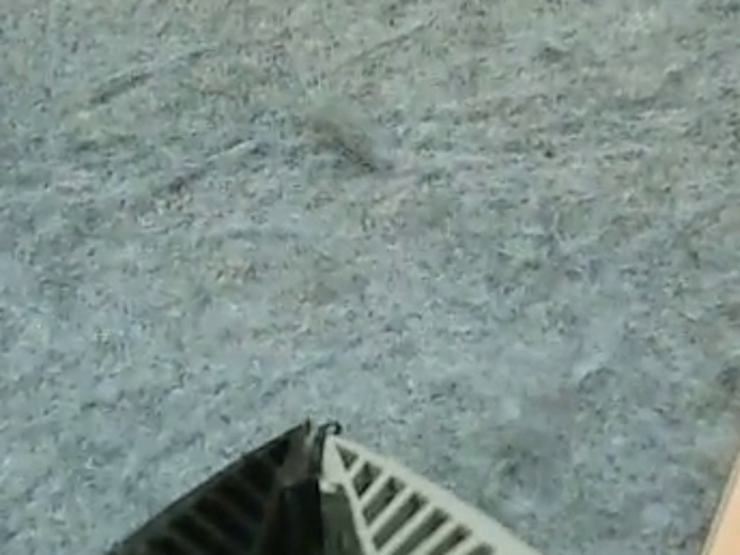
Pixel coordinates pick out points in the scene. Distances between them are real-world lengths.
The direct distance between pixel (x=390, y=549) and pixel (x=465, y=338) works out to 7.2 cm.
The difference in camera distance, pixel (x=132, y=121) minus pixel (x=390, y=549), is 9.2 cm.
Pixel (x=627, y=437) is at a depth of 16.3 cm.
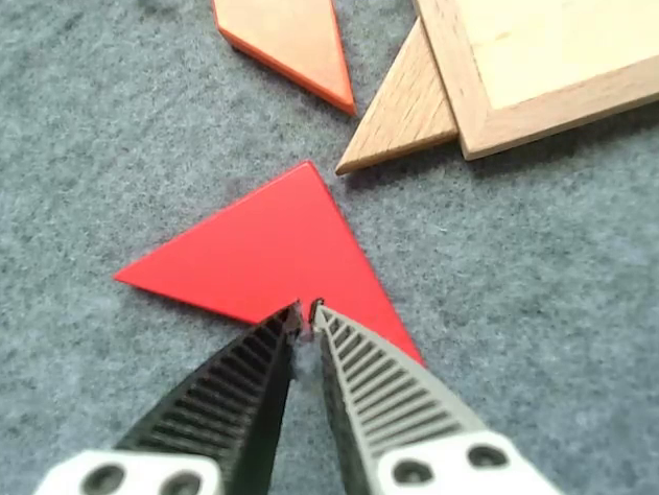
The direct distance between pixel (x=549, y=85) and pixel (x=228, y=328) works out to 11.3 cm.
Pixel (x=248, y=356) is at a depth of 10.4 cm.
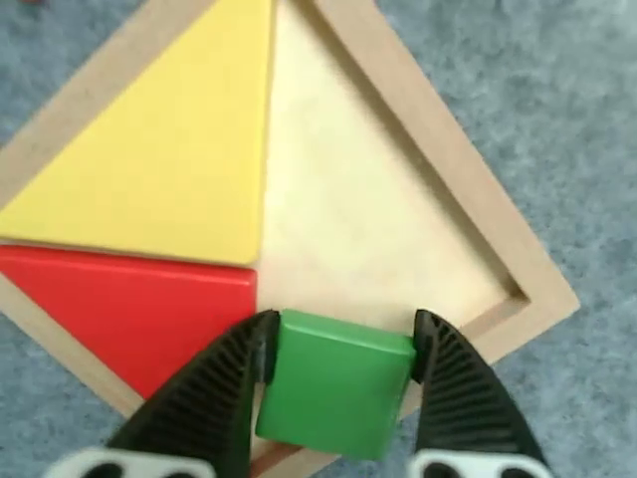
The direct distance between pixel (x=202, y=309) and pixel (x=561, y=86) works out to 10.4 cm.
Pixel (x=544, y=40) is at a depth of 10.4 cm.
